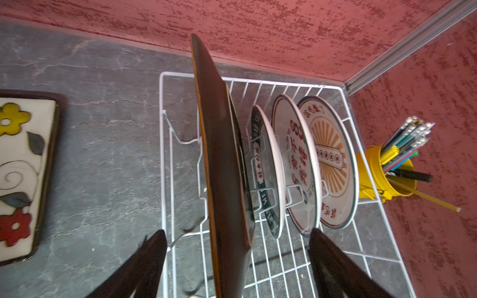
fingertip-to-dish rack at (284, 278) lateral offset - right: 86 mm
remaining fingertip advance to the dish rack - 99 mm
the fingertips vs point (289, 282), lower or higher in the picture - higher
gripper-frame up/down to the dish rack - down: 238 mm
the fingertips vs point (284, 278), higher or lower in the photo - higher
